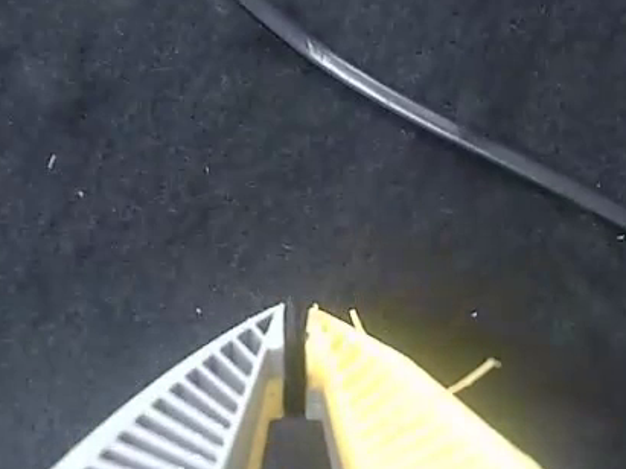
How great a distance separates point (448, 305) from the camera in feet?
0.433

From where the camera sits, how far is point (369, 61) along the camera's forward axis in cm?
14.1

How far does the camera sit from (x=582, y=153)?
131 mm

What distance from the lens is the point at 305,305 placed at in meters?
0.137

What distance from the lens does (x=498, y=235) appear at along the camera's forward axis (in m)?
0.132

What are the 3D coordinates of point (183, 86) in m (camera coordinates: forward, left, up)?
(0.148, 0.027, 0.031)

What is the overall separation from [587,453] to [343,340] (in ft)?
0.170

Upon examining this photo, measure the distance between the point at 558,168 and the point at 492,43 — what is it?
2.9 cm

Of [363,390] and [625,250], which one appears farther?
[625,250]

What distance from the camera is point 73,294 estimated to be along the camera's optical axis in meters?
0.146

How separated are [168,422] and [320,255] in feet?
0.176

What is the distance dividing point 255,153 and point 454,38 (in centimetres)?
4.7

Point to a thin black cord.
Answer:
(501, 154)

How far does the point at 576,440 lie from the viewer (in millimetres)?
125

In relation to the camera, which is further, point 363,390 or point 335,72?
point 335,72

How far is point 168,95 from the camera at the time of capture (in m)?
0.148

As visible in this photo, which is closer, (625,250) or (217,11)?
(625,250)

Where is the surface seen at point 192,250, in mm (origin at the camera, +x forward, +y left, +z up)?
(142, 24, -3)
